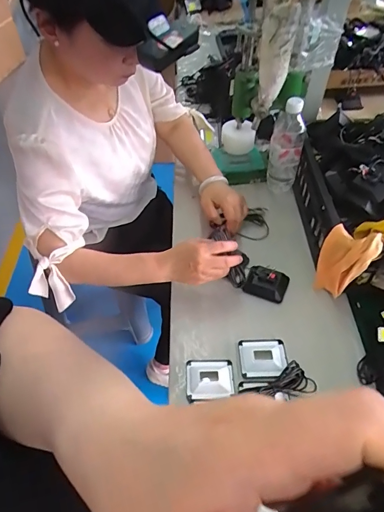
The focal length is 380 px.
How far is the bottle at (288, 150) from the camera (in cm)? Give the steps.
Endpoints: (298, 97), (274, 192)
Real size ≈ 22.2 cm
Apparent size = sqrt((298 - 274)^2 + (192 - 97)^2) = 98 px
Depth = focal length * real size / apparent size = 380 * 22.2 / 98 = 86.1 cm
